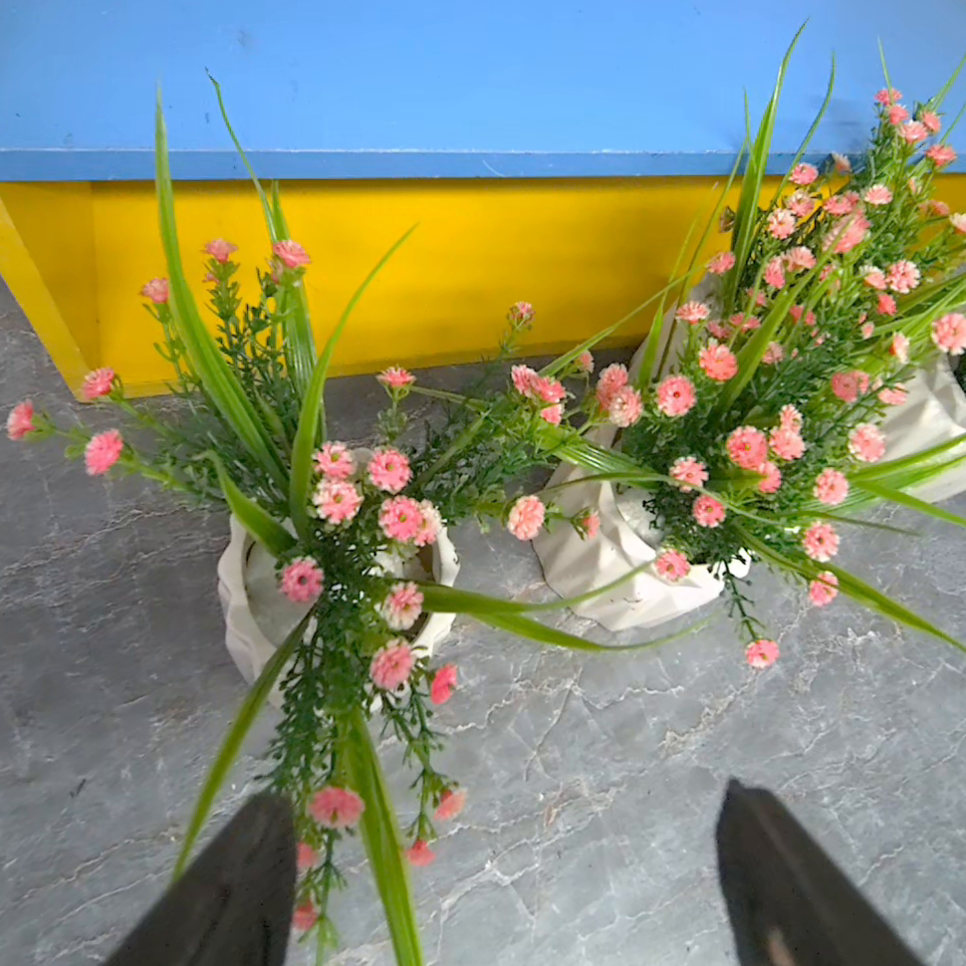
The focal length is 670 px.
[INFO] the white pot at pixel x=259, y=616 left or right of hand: left
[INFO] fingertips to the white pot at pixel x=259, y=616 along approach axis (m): 0.11
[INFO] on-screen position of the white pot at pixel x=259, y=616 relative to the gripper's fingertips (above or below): above
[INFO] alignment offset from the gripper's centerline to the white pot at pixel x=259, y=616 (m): left: 0.08 and down: 0.06
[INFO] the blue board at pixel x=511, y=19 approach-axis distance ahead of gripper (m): 0.26
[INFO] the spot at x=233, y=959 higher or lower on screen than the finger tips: lower
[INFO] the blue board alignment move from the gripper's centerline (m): right: 0.01 and up: 0.11
